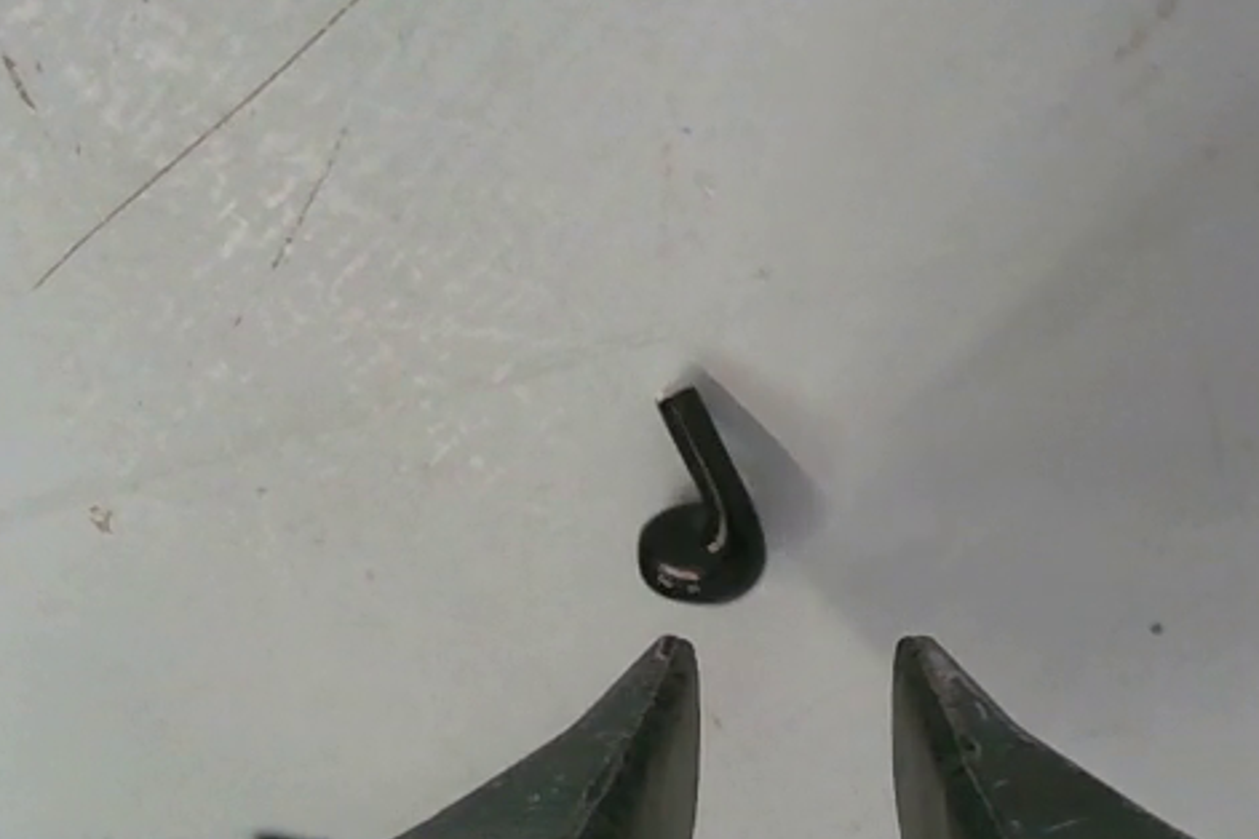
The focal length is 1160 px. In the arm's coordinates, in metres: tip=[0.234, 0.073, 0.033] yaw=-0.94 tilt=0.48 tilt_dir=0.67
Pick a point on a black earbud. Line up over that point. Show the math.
Black earbud: at (704, 554)
Spot straight below the gripper: (795, 566)
Error right in the picture ≈ -0.013 m
Error up in the picture ≈ 0.004 m
Picture right, in the arm's axes = (cos(yaw), sin(yaw)) = (cos(-0.94), sin(-0.94)) = (0.590, -0.808)
Picture up, in the arm's axes = (-sin(yaw), cos(yaw)) = (0.808, 0.590)
Move = error right · picture right + error up · picture up = -0.013 · (0.590, -0.808) + 0.004 · (0.808, 0.590) = (-0.004, 0.013) m
Goal = tip + move = (0.234, 0.073) + (-0.004, 0.013) = (0.230, 0.086) m
Distance to move = √((-0.004)² + 0.013²) = 0.014 m
Lined up before moving (within 0.02 m)? 0.014 < 0.02, so yes
